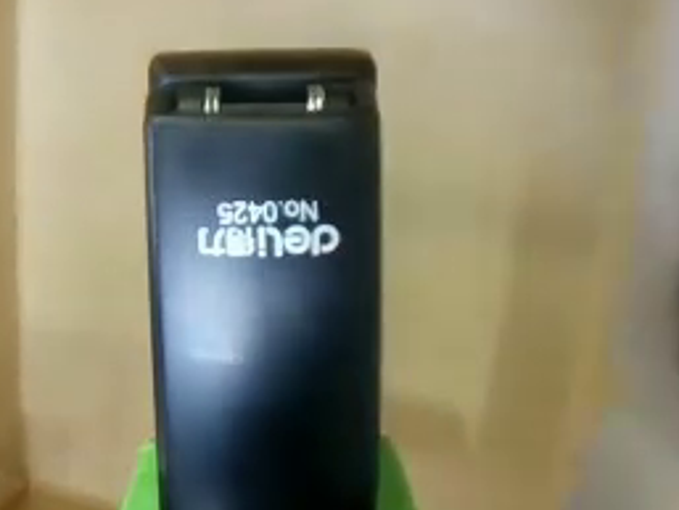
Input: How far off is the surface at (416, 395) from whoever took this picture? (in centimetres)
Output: 27.9 centimetres
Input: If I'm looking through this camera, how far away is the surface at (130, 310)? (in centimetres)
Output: 29.5 centimetres
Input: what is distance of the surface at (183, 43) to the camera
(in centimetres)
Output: 26.6 centimetres
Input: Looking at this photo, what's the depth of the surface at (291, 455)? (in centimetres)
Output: 11.5 centimetres
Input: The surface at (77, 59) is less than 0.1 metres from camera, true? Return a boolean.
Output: false
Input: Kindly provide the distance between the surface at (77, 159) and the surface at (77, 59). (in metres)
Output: 0.031 metres
